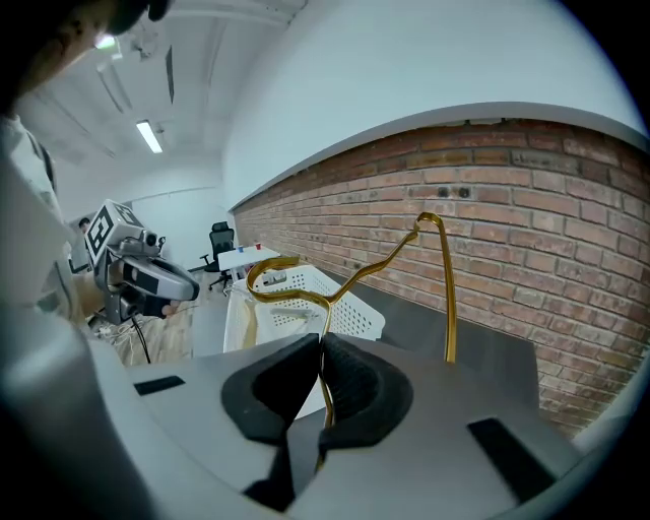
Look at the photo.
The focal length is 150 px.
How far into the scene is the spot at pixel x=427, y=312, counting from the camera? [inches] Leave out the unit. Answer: 20.4
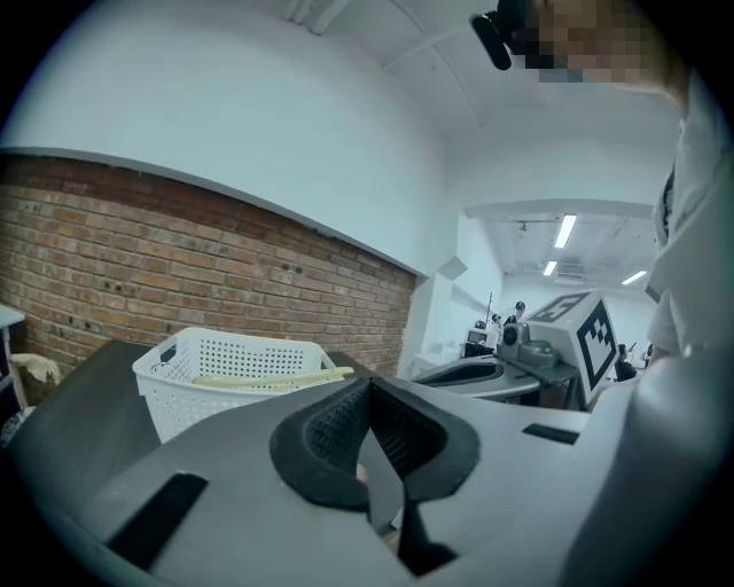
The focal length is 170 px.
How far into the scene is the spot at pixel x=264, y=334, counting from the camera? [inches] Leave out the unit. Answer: 29.4
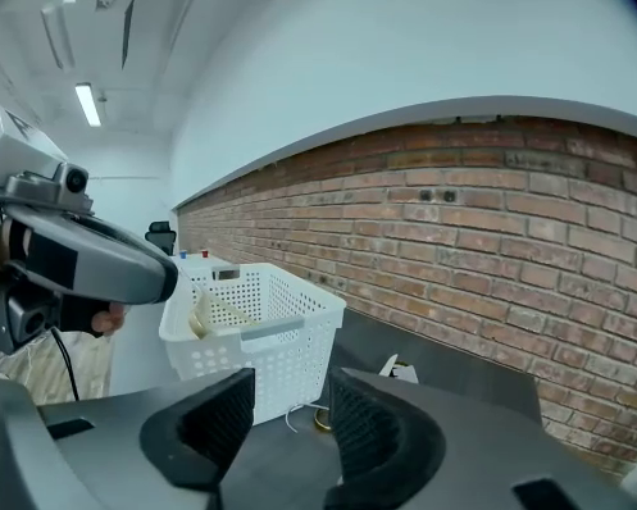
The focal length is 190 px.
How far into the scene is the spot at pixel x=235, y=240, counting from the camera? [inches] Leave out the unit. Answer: 58.1
